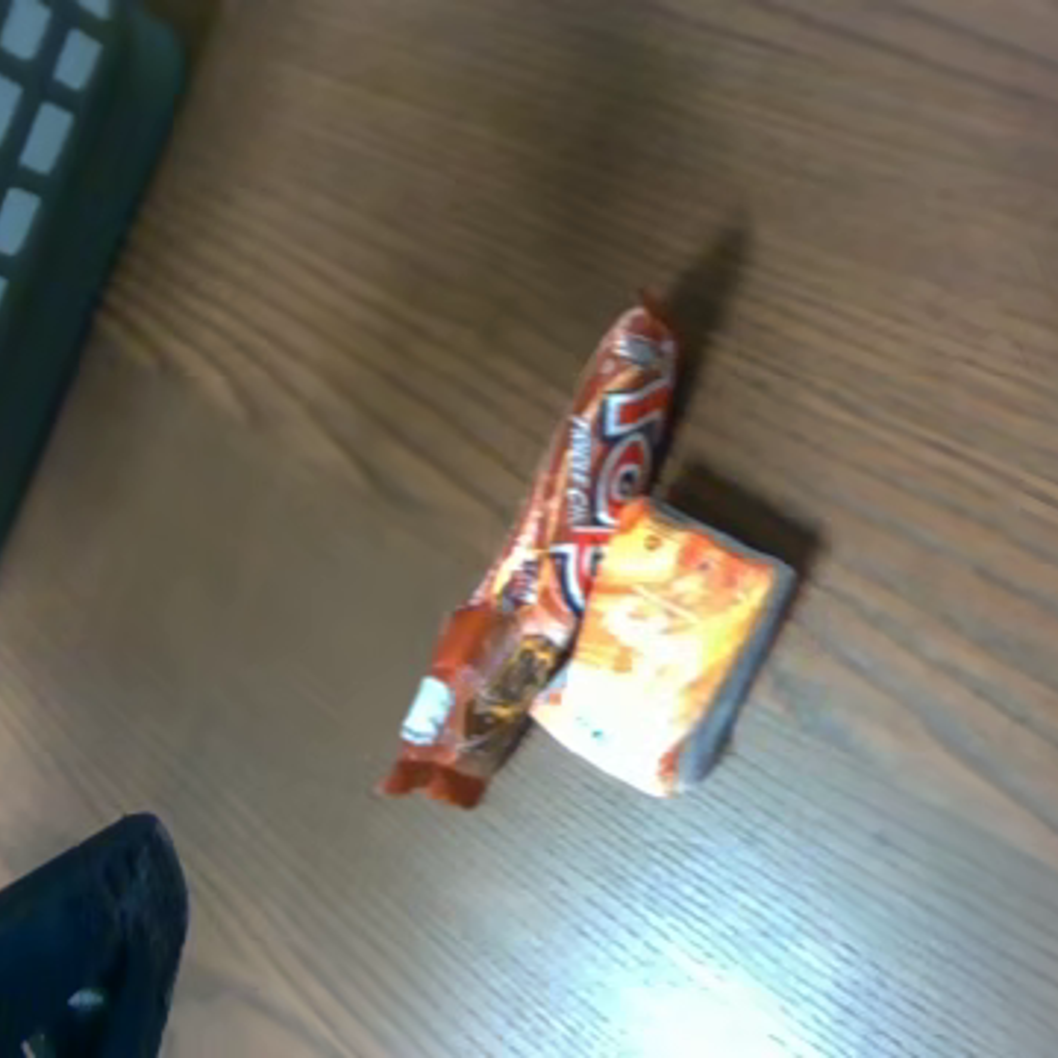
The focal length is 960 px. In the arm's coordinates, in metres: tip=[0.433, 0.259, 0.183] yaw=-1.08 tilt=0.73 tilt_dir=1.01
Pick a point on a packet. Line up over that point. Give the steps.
Packet: pixel (504, 642)
Spot straight below the gripper: (912, 773)
Offset right in the image ~ -0.117 m
Offset up in the image ~ 0.036 m
Image right, in the arm's axes = (cos(yaw), sin(yaw)) = (cos(-1.08), sin(-1.08)) = (0.471, -0.882)
Image up, in the arm's axes = (-sin(yaw), cos(yaw)) = (0.882, 0.471)
Move = offset right * image right + offset up * image up = -0.117 * (0.471, -0.882) + 0.036 * (0.882, 0.471) = (-0.023, 0.120) m
Goal = tip + move = (0.433, 0.259) + (-0.023, 0.120) = (0.410, 0.379) m
Length of the move = sqrt((-0.023)**2 + 0.120**2) = 0.122 m
Already lined up (within 0.02 m)? 0.122 >= 0.02, so no
